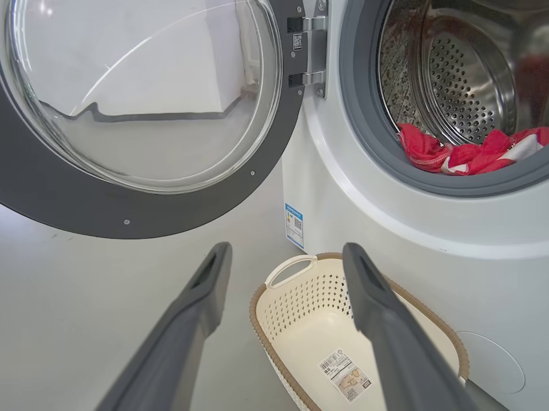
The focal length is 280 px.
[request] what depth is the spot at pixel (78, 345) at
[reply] approximately 55.4 cm
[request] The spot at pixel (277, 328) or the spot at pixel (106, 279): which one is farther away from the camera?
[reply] the spot at pixel (106, 279)
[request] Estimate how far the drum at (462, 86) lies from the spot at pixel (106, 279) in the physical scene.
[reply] approximately 100.2 cm
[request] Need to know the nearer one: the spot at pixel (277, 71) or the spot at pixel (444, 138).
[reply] the spot at pixel (277, 71)
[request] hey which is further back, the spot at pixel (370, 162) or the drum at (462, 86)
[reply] the drum at (462, 86)
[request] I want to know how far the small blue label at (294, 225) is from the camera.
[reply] approximately 71.5 cm
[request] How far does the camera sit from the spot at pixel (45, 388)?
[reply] approximately 47.8 cm
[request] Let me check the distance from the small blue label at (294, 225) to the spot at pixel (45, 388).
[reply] approximately 60.6 cm
